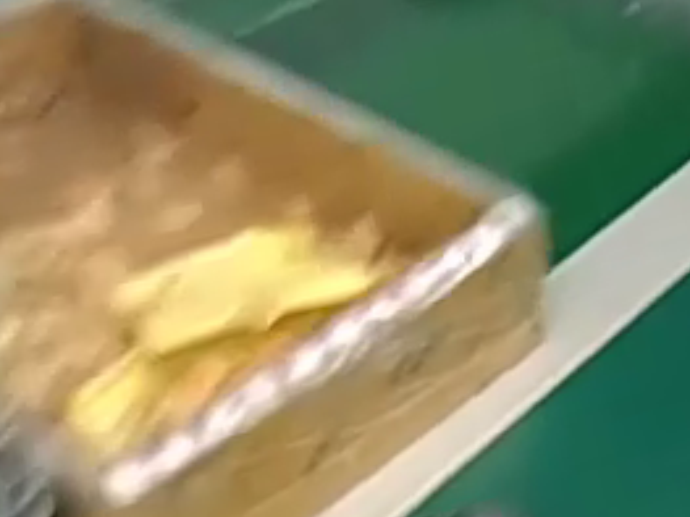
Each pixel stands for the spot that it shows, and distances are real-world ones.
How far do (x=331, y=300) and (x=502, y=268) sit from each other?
0.061 metres

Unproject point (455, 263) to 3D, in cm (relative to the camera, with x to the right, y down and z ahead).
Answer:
(3.6, 0.2, 51.5)

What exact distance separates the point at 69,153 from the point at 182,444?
238 mm

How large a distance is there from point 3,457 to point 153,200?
0.208m

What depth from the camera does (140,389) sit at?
0.539m

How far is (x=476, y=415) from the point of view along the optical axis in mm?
542

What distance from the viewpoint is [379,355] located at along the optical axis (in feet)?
1.642

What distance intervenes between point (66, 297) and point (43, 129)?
11.4 centimetres

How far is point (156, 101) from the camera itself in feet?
2.299

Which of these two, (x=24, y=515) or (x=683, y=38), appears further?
(x=683, y=38)

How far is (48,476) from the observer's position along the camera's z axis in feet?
1.486

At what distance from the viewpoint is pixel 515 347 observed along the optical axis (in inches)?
22.09

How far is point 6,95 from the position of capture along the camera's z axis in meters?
0.691

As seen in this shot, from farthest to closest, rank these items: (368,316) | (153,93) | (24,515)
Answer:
1. (153,93)
2. (368,316)
3. (24,515)

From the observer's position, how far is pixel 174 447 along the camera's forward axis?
467mm

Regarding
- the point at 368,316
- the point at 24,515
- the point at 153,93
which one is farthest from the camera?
the point at 153,93

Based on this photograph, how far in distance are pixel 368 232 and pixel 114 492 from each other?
17.1 cm

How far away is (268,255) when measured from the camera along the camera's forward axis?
586 millimetres

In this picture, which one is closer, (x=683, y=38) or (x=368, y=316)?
(x=368, y=316)

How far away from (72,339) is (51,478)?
0.442 feet

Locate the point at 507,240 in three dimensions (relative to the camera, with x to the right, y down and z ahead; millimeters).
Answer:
(54, -6, 526)

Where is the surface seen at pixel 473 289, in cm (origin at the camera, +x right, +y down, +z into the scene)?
(4.2, 1.0, 52.1)
